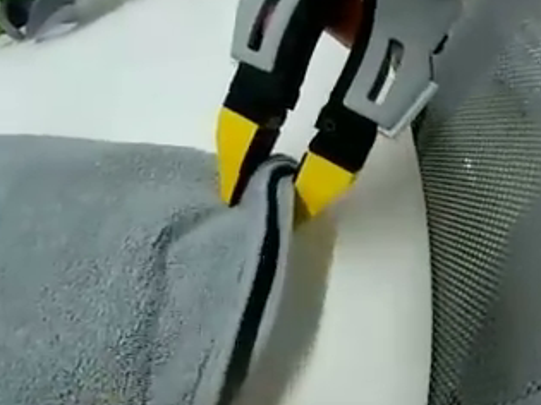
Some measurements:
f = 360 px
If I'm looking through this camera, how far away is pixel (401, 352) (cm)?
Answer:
13.5 centimeters
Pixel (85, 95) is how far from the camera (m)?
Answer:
0.291 meters
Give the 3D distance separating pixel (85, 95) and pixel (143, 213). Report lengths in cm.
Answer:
19.3 centimeters
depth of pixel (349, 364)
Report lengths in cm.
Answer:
13.1 centimeters
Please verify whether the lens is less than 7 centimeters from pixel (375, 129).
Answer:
Nope
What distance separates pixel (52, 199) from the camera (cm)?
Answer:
17.8 centimeters
